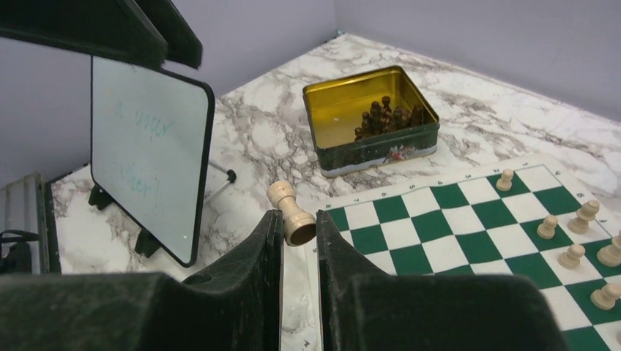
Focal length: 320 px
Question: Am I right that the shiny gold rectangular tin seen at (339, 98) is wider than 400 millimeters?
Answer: Nope

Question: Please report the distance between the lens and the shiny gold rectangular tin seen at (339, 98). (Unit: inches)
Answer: Roughly 21.7 inches from the viewpoint.

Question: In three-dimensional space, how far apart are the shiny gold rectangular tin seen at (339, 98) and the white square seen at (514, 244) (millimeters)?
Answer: About 344 millimeters, straight-line.

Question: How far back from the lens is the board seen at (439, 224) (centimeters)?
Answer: Depth: 36.8 centimeters.

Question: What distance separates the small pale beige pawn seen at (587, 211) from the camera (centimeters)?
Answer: That's 31.1 centimeters.

